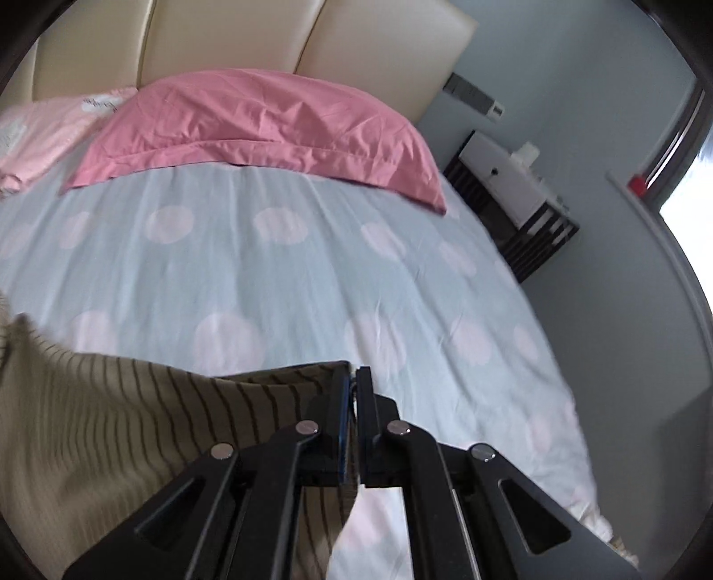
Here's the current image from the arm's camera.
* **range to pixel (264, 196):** 13 inches
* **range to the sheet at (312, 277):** 11 inches
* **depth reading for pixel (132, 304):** 7 inches
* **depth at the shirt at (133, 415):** 5 inches
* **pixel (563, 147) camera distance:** 26 inches
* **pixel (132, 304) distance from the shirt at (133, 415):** 4 inches
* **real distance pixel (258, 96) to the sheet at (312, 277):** 11 inches
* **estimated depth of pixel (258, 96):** 12 inches
